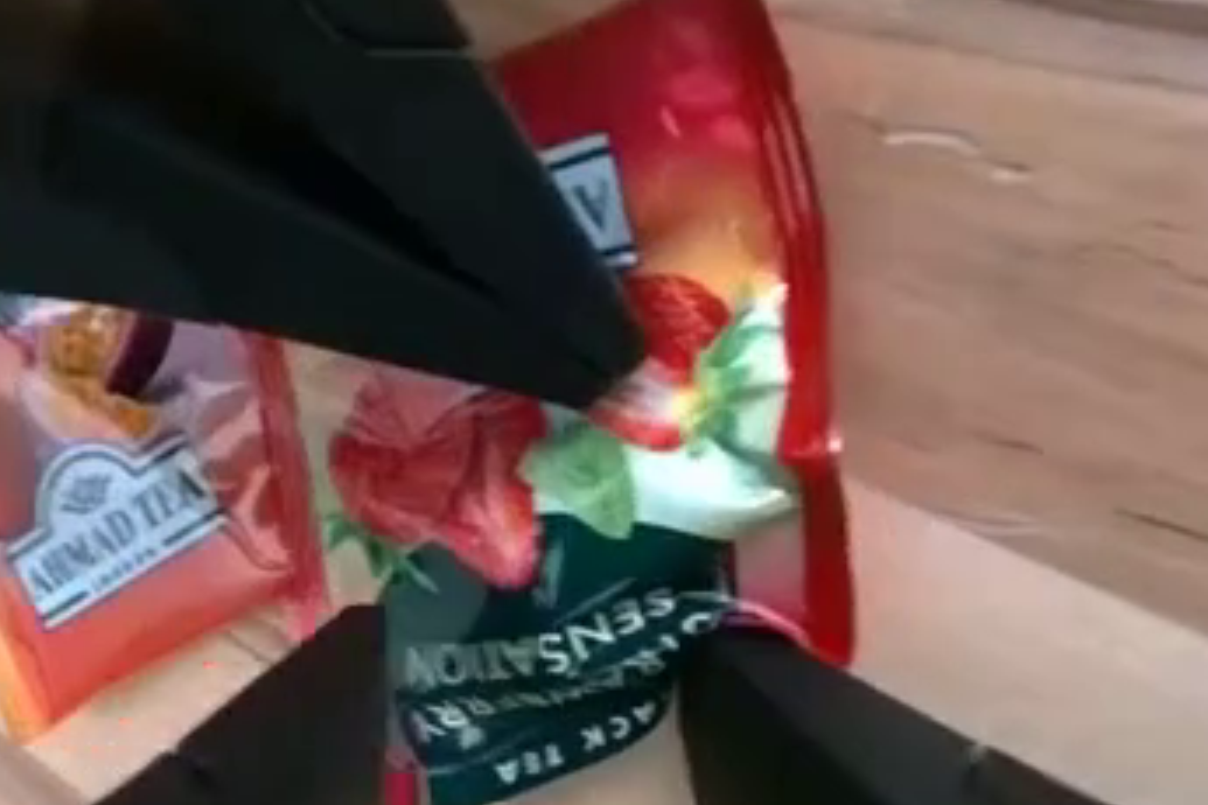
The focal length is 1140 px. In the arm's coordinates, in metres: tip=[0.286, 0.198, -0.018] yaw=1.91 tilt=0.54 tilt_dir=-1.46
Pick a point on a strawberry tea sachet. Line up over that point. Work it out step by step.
Strawberry tea sachet: pixel (621, 470)
Going straight down, the gripper lands at: (559, 648)
Offset right in the picture ≈ 0.005 m
Offset up in the picture ≈ 0.018 m
Picture right, in the arm's axes = (cos(yaw), sin(yaw)) = (cos(1.91), sin(1.91)) = (-0.333, 0.943)
Picture up, in the arm's axes = (-sin(yaw), cos(yaw)) = (-0.943, -0.333)
Move = offset right * picture right + offset up * picture up = 0.005 * (-0.333, 0.943) + 0.018 * (-0.943, -0.333) = (-0.019, -0.001) m
Goal = tip + move = (0.286, 0.198) + (-0.019, -0.001) = (0.267, 0.197) m
Length of the move = sqrt((-0.019)^2 + (-0.001)^2) = 0.019 m
Lined up to begin with (within 0.02 m)? 0.019 < 0.02, so yes
